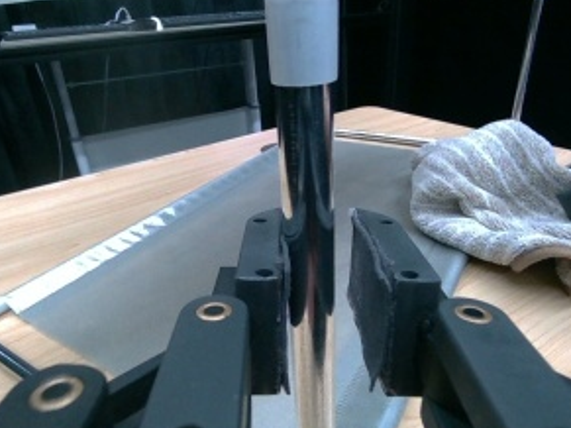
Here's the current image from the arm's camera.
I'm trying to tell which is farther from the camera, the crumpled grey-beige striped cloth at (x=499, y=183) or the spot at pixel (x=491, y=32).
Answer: the spot at pixel (x=491, y=32)
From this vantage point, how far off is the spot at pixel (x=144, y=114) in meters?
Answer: 1.797 m
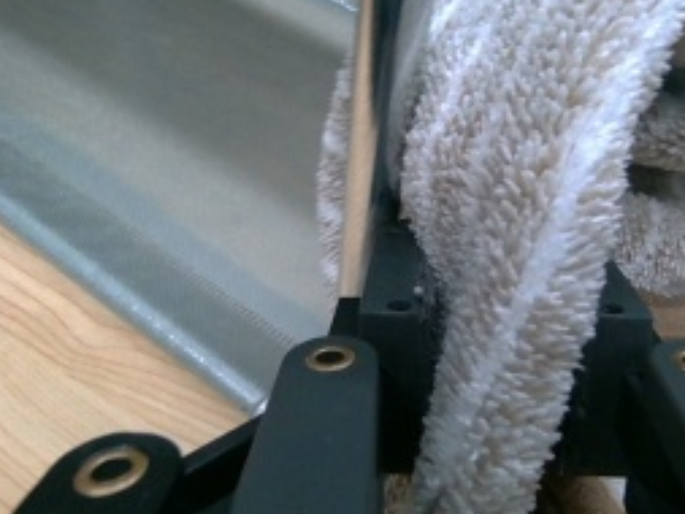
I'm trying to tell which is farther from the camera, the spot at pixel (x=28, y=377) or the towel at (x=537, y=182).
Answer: the spot at pixel (x=28, y=377)
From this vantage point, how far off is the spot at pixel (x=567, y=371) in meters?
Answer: 0.070 m
